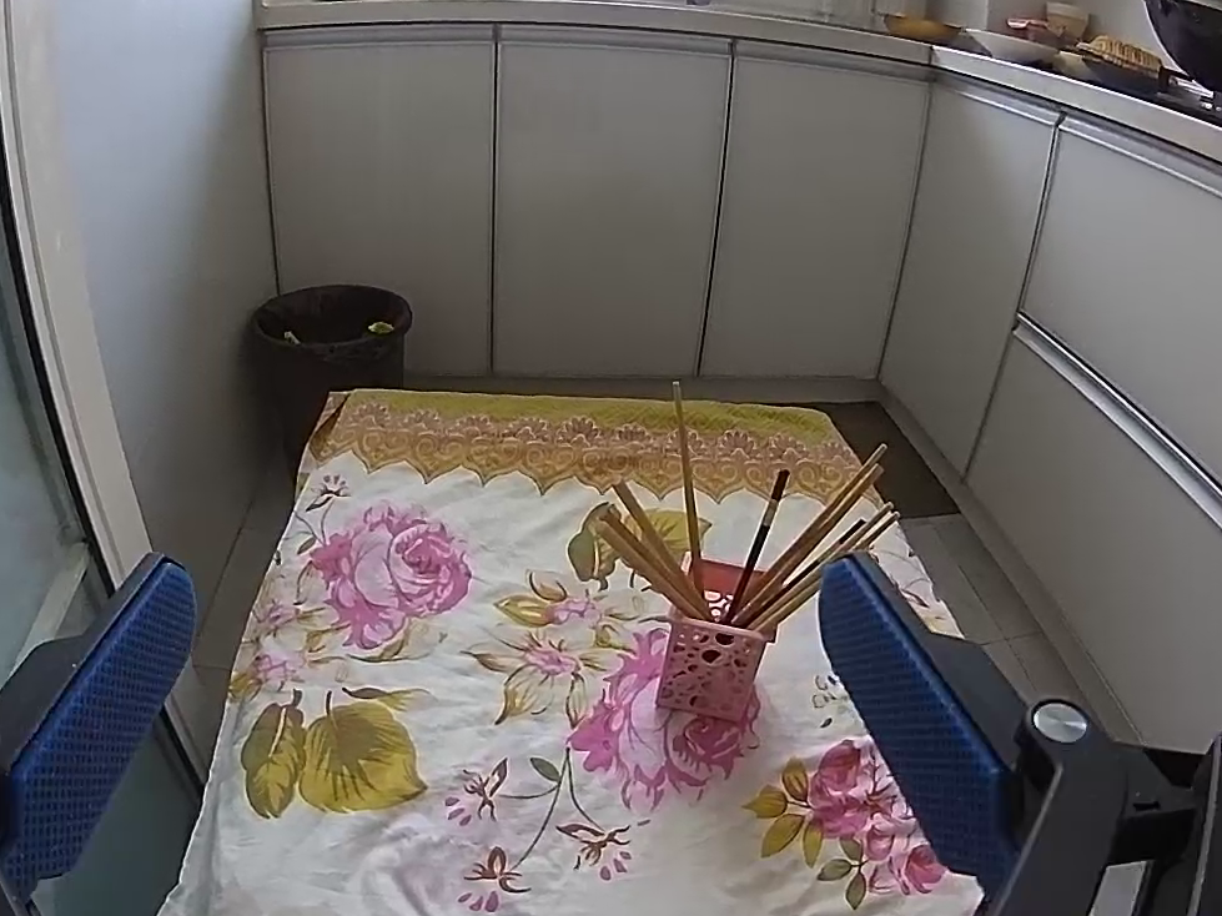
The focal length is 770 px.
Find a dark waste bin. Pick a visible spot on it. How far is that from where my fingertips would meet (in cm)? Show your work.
Where the fingertips would meet: at (512, 551), depth ≈ 13.1 cm
Dark waste bin: at (300, 347), depth ≈ 109.9 cm
Ahead = object depth − fingertip depth = 109.9 − 13.1 = 96.8 cm
Right of the fingertips ≈ -31.1 cm
Down from the fingertips ≈ -3.8 cm
Total distance = √(ahead² + right² + down²) = √(96.8² + (-31.1)² + (-3.8)²) = 101.7 cm
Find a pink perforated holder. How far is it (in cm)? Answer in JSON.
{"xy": [709, 663], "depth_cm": 50.4}
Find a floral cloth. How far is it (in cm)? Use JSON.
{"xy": [494, 899], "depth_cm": 38.8}
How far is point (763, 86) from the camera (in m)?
1.238
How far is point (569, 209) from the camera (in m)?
1.333
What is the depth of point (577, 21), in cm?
118.7
